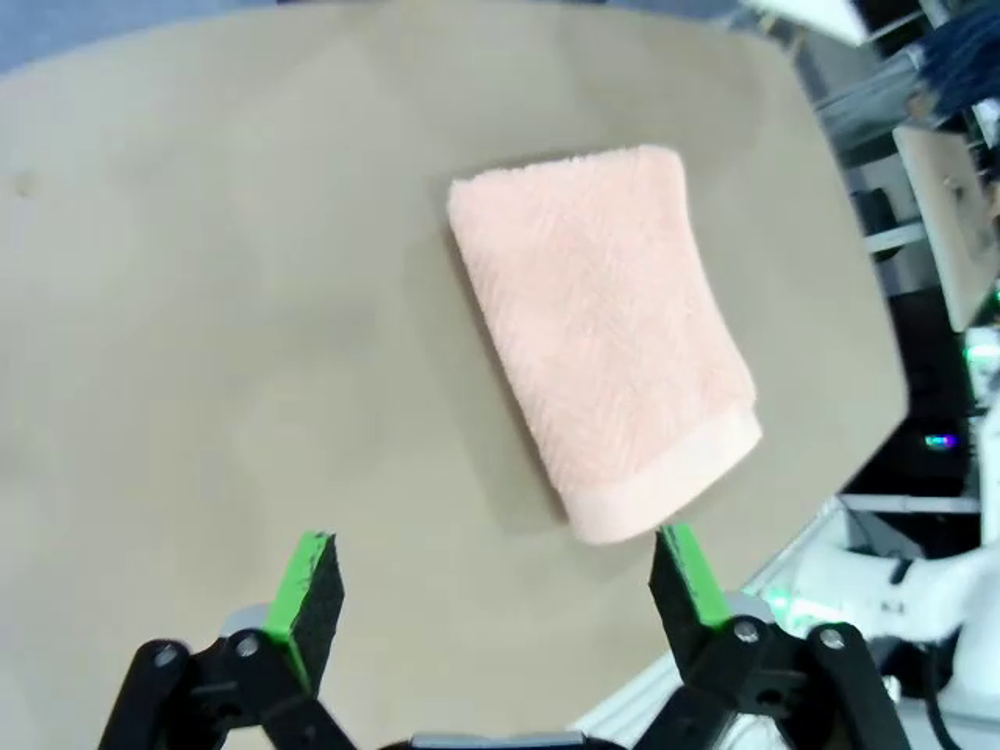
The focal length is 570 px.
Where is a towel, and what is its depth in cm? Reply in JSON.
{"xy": [627, 371], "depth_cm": 38.1}
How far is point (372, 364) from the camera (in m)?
0.36
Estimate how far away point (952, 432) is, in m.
1.88
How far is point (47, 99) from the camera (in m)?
0.26
